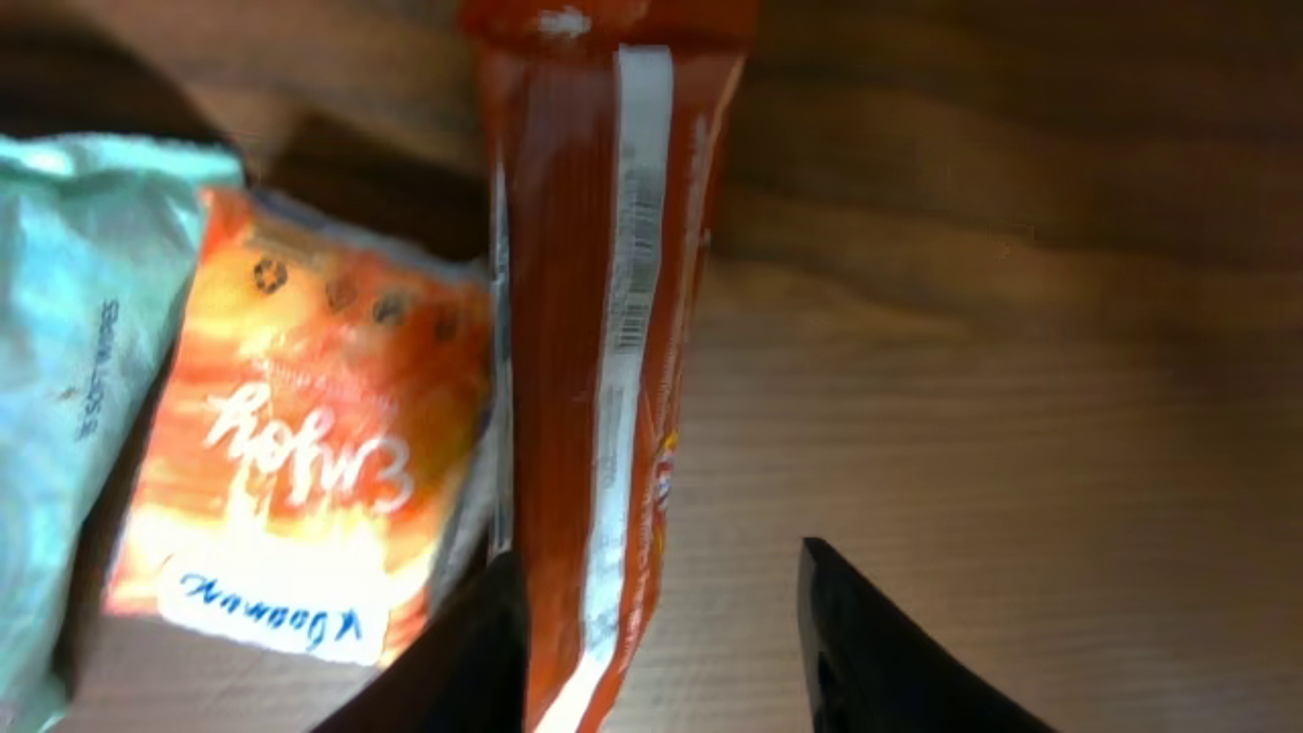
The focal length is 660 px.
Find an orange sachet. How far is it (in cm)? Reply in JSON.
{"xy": [318, 420], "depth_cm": 10.1}
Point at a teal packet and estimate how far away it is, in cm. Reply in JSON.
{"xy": [102, 206], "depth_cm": 9.9}
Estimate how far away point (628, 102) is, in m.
0.107
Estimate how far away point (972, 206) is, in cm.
14.9
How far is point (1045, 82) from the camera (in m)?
0.145
